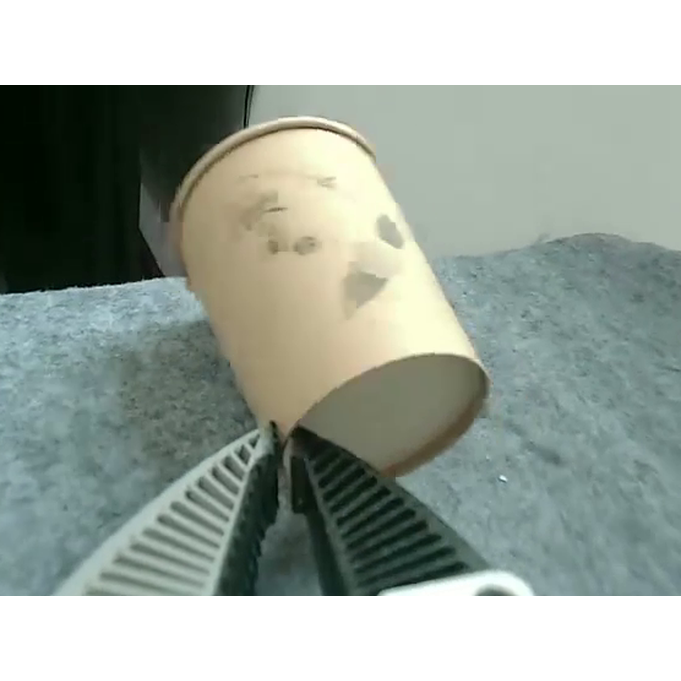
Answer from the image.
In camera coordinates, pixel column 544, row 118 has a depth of 37.1 cm.
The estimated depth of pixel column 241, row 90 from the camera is 66.2 cm.
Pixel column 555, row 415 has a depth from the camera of 19.3 cm.
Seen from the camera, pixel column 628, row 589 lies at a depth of 15.0 cm.
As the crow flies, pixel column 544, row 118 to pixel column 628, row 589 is 31.2 cm.
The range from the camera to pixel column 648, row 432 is 19.8 cm.
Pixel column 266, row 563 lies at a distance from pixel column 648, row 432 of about 14.3 cm.
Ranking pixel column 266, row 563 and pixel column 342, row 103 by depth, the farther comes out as pixel column 342, row 103.
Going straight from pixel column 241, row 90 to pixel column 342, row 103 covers 19.0 cm.
